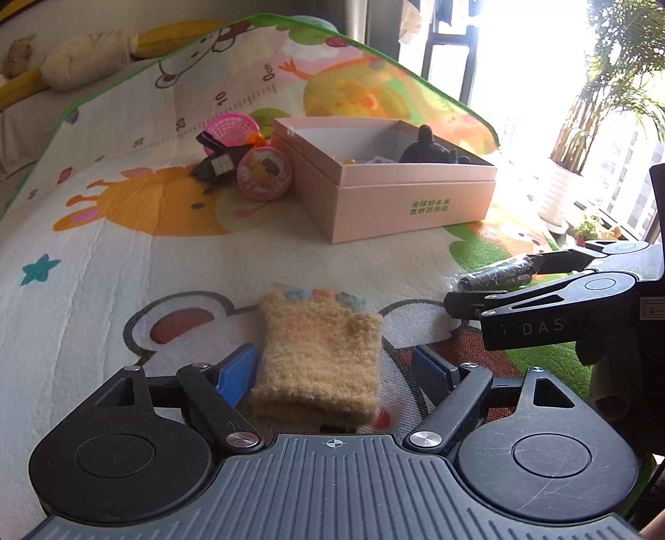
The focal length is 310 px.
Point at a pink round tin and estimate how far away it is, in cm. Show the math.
Pixel: (263, 169)
Endpoints: (244, 195), (284, 155)
Span in the image = sqrt((284 - 244)^2 + (195 - 155)^2) = 57 px
Real span ≈ 5.7 cm
Distance from the camera = focal length * real span / span in the image = 310 * 5.7 / 57 = 31.0 cm
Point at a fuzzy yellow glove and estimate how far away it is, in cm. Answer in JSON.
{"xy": [320, 357], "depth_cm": 13.8}
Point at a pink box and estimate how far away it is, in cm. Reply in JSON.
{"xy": [410, 204], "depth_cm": 26.4}
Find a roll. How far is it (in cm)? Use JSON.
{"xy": [496, 276], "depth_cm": 20.6}
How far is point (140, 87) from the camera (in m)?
0.539
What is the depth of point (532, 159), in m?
2.005
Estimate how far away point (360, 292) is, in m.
0.217
